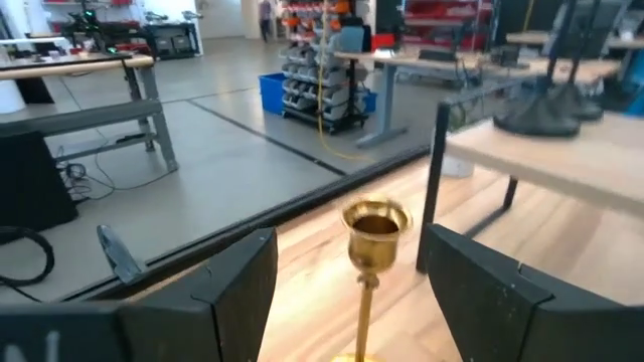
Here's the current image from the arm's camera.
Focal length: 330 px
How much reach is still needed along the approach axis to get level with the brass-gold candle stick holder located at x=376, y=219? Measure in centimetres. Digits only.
4

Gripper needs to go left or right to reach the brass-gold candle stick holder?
right

